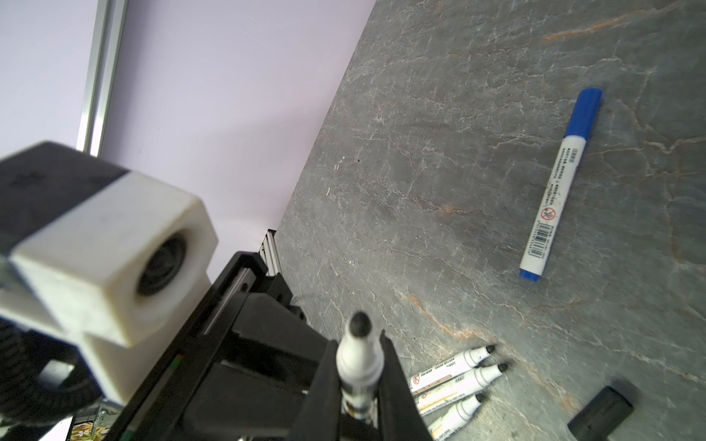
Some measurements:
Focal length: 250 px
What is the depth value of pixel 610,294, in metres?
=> It's about 0.157 metres away.
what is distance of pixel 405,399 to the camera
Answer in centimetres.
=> Approximately 6.2 centimetres.
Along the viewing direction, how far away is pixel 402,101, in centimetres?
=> About 36.5 centimetres.
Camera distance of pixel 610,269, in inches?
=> It's roughly 6.3 inches from the lens.
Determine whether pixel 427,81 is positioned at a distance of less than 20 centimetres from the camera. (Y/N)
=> N
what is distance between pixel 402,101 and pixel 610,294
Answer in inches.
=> 12.0 inches
